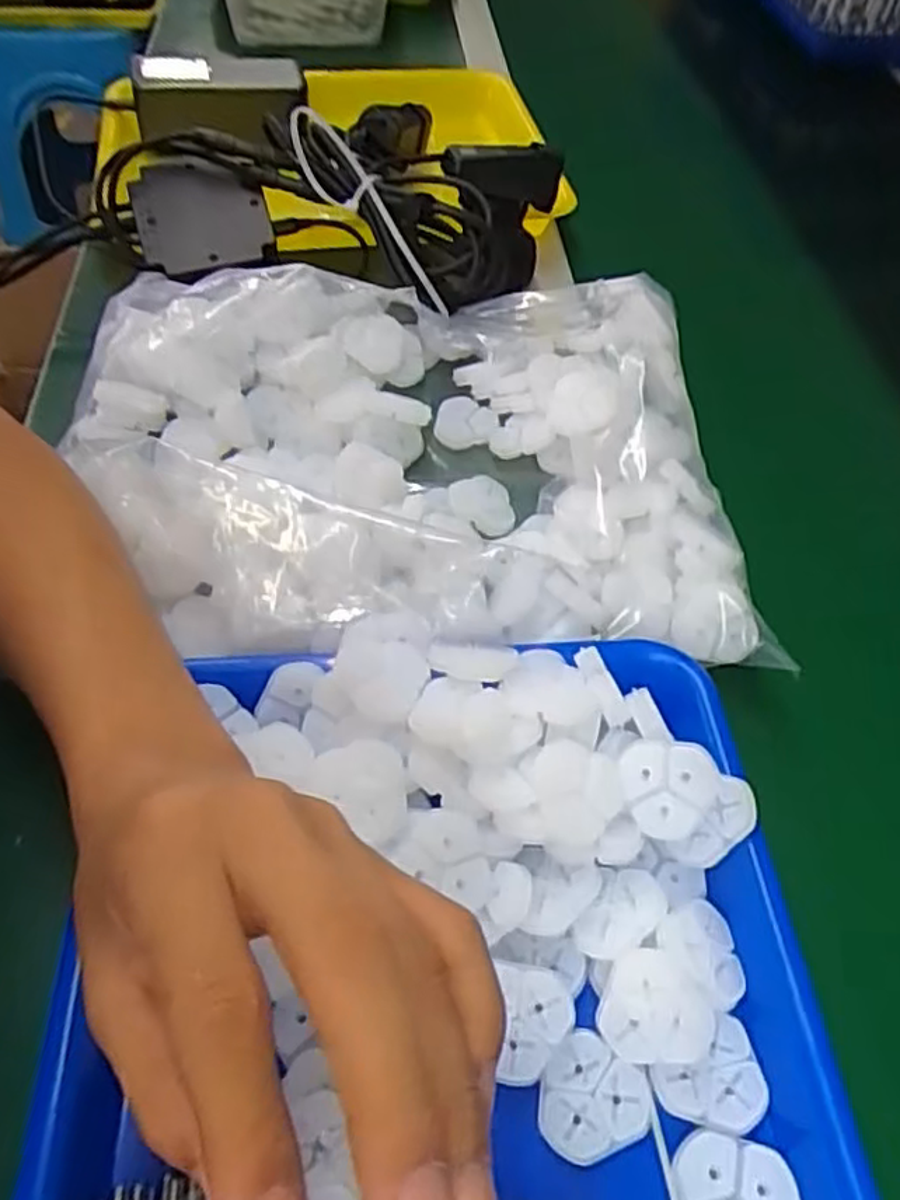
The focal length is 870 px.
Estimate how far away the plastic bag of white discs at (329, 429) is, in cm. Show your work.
Endpoints: (60, 448), (705, 462)
Real size: about 33.3 cm
Size in the image = sqrt((705 - 60)^2 + (462 - 448)^2) = 645 px
Depth = focal length * real size / size in the image = 870 * 33.3 / 645 = 44.9 cm
